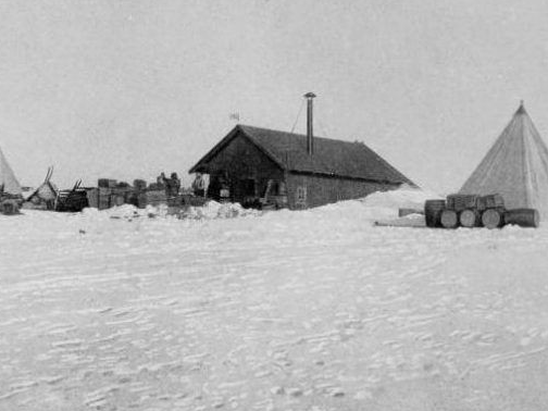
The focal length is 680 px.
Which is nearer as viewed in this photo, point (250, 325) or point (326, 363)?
point (326, 363)

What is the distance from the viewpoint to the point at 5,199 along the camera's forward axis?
29.7 metres

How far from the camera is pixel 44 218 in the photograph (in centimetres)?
2264

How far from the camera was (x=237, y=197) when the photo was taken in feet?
104

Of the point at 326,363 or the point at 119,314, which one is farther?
the point at 119,314

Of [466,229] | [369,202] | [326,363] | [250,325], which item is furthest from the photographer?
[369,202]

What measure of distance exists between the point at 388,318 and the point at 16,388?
3.51 m

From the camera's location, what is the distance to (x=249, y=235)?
14361mm

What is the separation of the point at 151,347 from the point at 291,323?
1416 millimetres

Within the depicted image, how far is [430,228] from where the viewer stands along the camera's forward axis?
1774cm

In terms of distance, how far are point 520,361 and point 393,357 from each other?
100 cm

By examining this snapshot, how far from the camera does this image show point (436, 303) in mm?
7358

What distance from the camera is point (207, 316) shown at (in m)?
7.08

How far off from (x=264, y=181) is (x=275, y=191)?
785 millimetres

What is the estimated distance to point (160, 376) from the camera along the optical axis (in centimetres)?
546

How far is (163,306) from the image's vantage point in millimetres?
7594

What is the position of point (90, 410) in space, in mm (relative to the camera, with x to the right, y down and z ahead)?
(-1293, 1446, 4848)

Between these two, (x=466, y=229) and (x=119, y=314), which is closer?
(x=119, y=314)

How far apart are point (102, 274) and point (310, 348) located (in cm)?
452

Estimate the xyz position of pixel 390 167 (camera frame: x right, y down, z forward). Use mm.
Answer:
(6258, -2009, 36594)

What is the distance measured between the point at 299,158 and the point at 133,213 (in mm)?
9907

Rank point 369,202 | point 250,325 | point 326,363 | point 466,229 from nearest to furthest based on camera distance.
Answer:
point 326,363
point 250,325
point 466,229
point 369,202

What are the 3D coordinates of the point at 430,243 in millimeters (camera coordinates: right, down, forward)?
(3042, 731, 13341)
